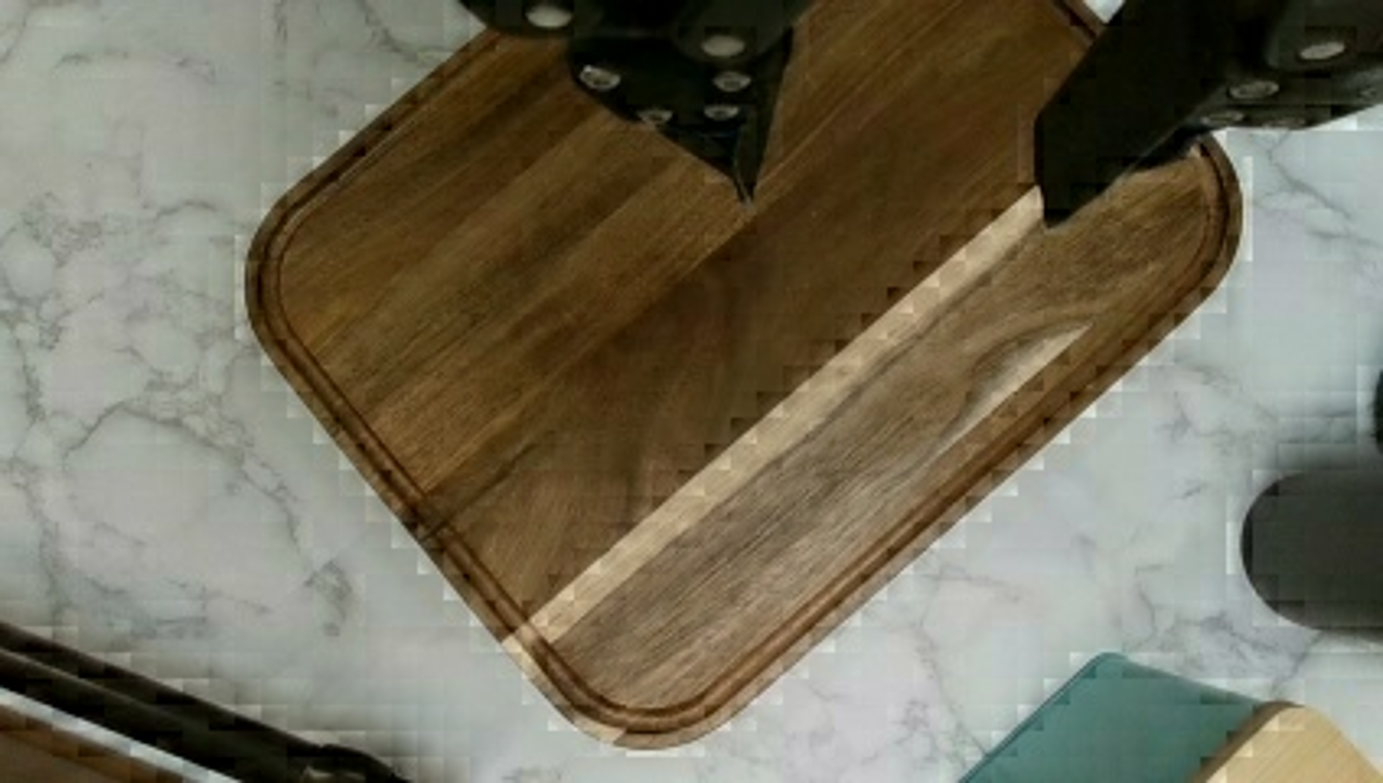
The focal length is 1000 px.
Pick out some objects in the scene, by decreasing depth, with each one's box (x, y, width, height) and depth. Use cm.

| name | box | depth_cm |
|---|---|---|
| wooden cutting board | [248, 0, 991, 747] | 44.7 |
| black cylindrical object | [1243, 470, 140, 169] | 39.8 |
| teal box | [962, 652, 297, 131] | 39.0 |
| black metal rod | [0, 623, 401, 160] | 37.1 |

